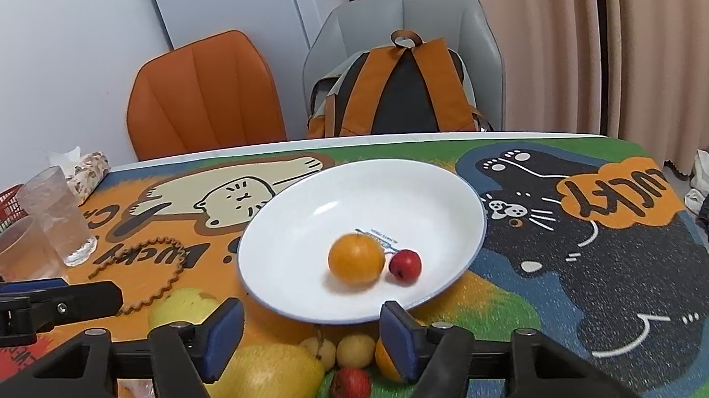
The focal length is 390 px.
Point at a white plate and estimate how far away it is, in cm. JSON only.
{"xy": [419, 207], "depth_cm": 34.9}
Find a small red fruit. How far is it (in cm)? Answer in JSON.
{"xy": [349, 390], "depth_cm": 21.4}
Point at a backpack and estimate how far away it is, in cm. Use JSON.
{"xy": [404, 87], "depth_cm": 71.8}
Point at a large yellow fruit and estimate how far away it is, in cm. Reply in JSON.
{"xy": [265, 378], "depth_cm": 20.0}
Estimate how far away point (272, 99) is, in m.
1.06
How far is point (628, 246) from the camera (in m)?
0.25
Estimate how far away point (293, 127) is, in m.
1.19
